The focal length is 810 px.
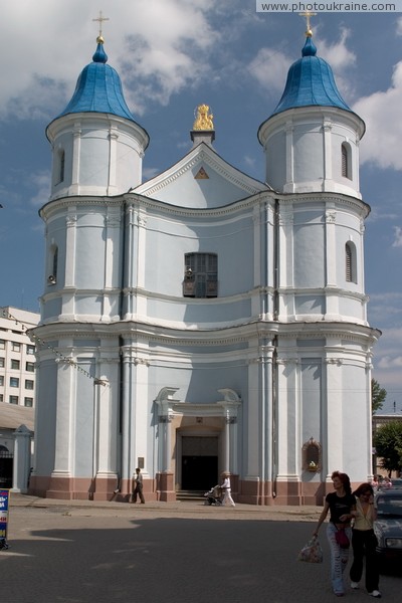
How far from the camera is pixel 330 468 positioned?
107 feet

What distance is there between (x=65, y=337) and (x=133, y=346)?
296 centimetres

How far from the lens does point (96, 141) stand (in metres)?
36.6

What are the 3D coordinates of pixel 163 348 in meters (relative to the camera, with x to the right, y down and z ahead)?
(-1.65, 2.05, 35.56)

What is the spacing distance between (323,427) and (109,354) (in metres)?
9.43

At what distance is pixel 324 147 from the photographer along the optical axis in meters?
35.6

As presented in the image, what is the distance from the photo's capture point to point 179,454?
116ft

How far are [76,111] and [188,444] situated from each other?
15.8 metres

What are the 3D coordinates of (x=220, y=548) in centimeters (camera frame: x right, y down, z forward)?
(43, 536, 1762)

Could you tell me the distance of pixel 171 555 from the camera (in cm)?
1623

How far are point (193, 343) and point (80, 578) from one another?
75.6ft

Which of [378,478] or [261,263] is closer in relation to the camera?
[261,263]

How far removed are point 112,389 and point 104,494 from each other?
4.33m

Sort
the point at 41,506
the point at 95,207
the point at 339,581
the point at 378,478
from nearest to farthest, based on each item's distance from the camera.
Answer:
the point at 339,581 → the point at 41,506 → the point at 95,207 → the point at 378,478

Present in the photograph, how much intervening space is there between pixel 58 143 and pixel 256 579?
2792 cm

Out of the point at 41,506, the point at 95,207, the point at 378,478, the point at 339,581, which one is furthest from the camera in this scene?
the point at 378,478

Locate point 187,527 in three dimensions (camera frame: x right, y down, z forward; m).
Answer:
(-0.38, 6.28, 22.59)

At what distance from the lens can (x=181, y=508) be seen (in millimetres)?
30719

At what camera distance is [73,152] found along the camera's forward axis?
36.5m

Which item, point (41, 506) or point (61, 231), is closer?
point (41, 506)

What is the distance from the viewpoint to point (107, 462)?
33.5 metres

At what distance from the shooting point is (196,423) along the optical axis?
35250 millimetres

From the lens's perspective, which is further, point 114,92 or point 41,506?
point 114,92
